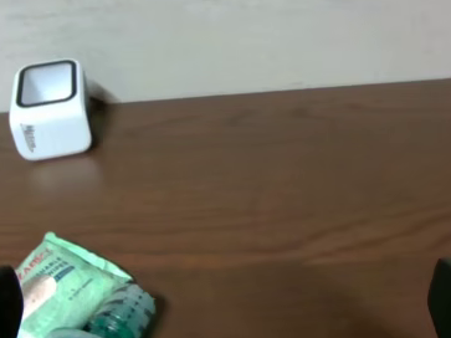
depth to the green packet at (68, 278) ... 11.2 inches
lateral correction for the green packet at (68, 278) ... left
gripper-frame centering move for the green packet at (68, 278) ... left: 4.2 inches, then down: 5.0 inches
